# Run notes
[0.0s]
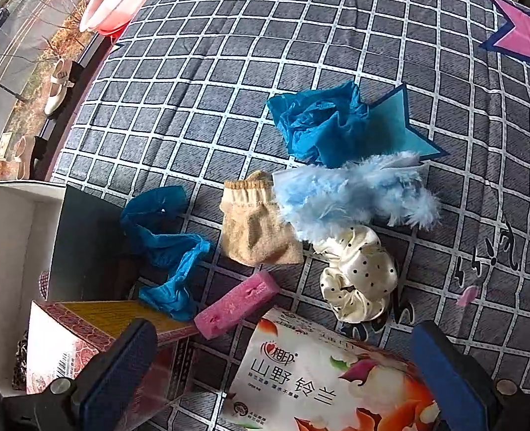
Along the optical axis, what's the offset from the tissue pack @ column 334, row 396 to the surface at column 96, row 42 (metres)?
0.84
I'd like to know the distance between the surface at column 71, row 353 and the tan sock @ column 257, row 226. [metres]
0.17
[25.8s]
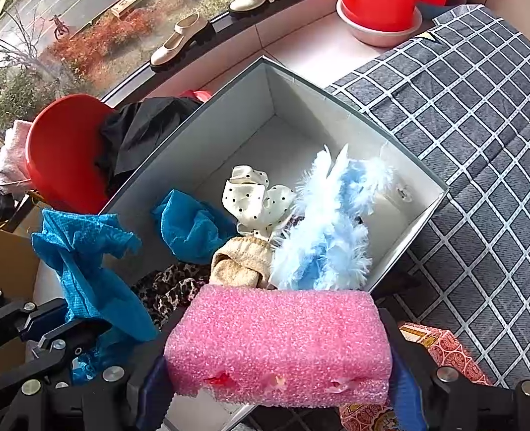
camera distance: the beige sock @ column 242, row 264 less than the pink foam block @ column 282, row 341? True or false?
false
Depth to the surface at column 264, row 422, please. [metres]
0.26
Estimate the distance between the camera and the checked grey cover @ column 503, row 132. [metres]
0.29
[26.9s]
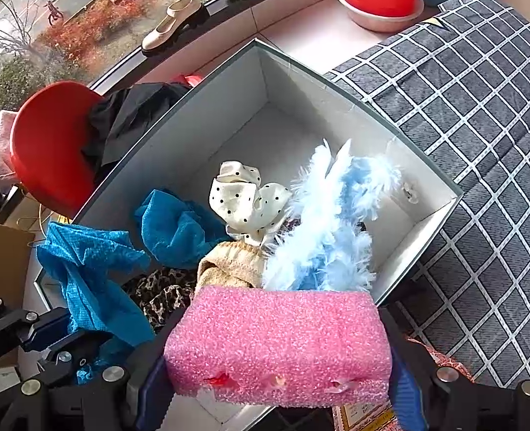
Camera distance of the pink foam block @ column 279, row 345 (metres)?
0.09
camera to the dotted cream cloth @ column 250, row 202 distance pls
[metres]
0.23
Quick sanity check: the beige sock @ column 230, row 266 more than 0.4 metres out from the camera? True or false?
false
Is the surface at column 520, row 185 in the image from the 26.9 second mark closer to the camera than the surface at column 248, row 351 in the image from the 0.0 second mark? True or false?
false
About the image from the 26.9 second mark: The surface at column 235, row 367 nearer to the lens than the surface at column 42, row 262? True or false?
true
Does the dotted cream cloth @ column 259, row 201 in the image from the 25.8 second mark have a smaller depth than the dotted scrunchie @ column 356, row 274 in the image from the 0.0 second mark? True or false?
false
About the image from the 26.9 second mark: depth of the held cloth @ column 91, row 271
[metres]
0.14
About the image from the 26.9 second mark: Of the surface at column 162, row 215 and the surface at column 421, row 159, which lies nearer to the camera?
surface at column 421, row 159
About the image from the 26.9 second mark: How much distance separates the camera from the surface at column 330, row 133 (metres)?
0.27
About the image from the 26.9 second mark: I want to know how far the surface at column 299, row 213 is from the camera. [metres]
0.22
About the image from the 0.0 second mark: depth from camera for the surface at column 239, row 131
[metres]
0.31
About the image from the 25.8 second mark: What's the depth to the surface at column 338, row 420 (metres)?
0.25
